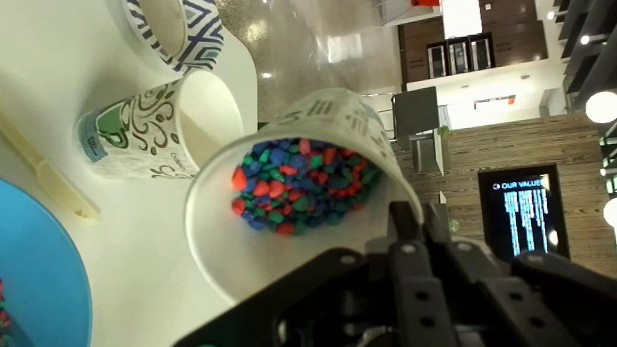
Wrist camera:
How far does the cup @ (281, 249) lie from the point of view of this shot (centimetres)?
Around 20.2 cm.

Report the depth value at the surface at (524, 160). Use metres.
Its depth is about 5.013 m.

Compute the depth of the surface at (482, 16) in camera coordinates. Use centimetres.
That's 627.3 cm.

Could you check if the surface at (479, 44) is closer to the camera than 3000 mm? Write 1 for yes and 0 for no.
0

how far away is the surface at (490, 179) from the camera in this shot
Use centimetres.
507.7 cm or so.

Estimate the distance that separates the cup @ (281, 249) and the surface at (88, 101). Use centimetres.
My estimate is 26.3 cm.

